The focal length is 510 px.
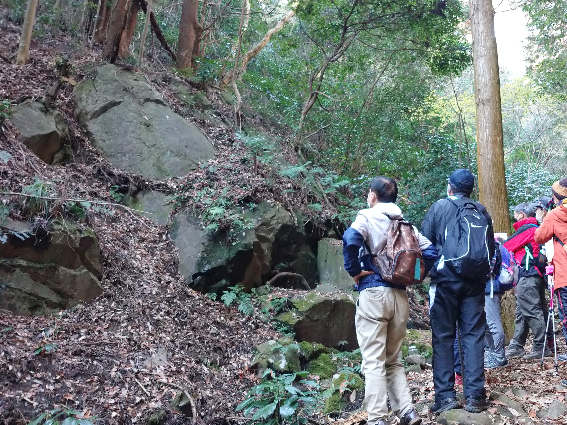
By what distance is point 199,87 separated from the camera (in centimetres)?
1281

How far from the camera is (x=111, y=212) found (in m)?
8.41

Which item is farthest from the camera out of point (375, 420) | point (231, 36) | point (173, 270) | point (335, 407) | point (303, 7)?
point (231, 36)

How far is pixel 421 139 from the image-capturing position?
13.6 meters

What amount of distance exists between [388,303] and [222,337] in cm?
361

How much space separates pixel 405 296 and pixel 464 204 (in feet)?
3.43

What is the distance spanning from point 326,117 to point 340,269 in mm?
5763

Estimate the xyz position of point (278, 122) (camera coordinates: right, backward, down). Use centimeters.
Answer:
(-11, -1321, -231)

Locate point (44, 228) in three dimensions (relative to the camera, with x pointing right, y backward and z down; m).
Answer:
(-2.93, -6.68, 0.20)

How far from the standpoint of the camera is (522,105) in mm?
25708

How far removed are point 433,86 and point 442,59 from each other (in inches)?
243

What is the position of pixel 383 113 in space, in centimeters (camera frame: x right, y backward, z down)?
(270, -1356, -265)

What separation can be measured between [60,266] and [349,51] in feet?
33.9

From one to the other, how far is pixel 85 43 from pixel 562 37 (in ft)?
41.1

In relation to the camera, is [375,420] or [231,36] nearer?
[375,420]

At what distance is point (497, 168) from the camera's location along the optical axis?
7.10m

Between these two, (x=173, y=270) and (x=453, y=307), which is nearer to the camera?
(x=453, y=307)

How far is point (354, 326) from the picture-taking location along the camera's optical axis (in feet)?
26.7

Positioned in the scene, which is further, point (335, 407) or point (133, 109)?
point (133, 109)

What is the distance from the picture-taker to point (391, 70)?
49.5 ft

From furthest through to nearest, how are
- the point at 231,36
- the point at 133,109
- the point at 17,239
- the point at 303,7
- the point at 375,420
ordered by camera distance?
the point at 231,36 → the point at 303,7 → the point at 133,109 → the point at 17,239 → the point at 375,420

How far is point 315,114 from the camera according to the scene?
44.6ft

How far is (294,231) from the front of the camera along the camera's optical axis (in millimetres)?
9133
